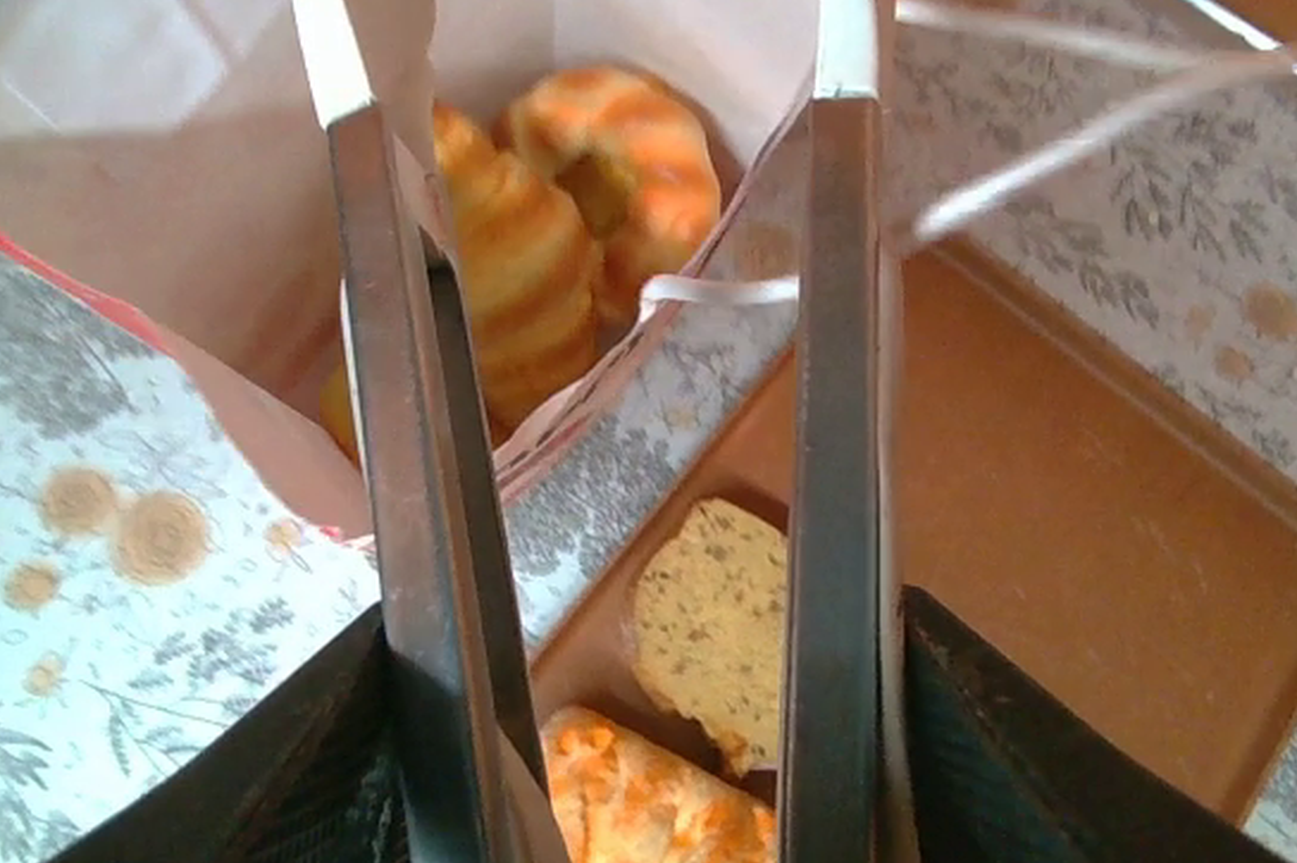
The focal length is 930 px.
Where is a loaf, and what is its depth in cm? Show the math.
Position in the image: (711, 592)
Edge pixels: (709, 499), (709, 735)
Size in the image = 735 − 499 = 236 px
Physical size ≈ 9.3 cm
Depth = focal length × physical size ÷ size in the image = 930 × 9.3 ÷ 236 = 36.6 cm
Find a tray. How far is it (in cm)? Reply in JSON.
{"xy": [1093, 525], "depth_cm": 42.1}
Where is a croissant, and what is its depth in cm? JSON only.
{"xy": [606, 132], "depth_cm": 36.4}
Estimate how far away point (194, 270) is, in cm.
26.5
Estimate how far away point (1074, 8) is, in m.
0.51
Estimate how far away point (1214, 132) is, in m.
0.49
